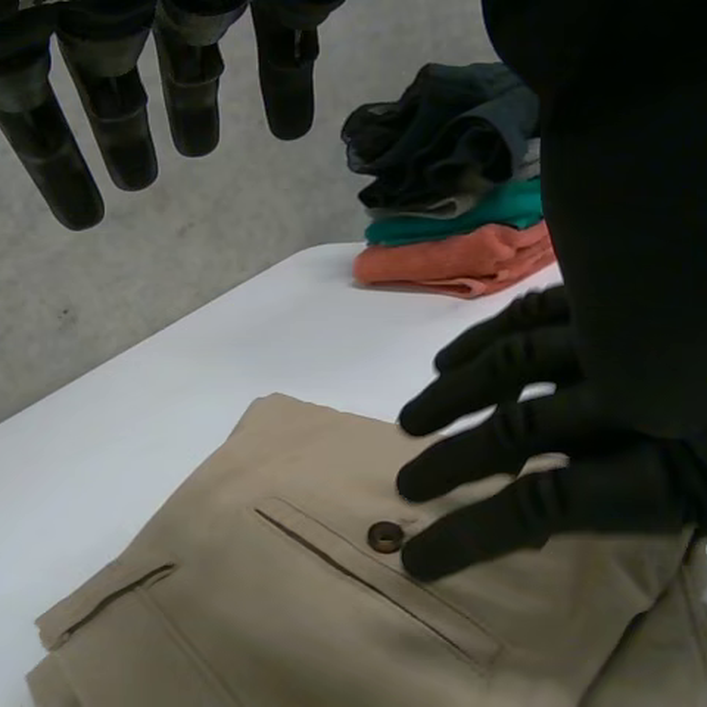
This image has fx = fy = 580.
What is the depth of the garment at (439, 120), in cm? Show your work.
Actual size: about 10.7 cm
Edges: (424, 67), (457, 183)
Apparent size = sqrt((457 - 424)^2 + (183 - 67)^2) = 121 px
Depth = focal length * actual size / apparent size = 580 * 10.7 / 121 = 51.3 cm
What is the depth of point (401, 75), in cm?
115.2
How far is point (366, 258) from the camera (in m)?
0.675
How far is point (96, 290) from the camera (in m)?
0.707
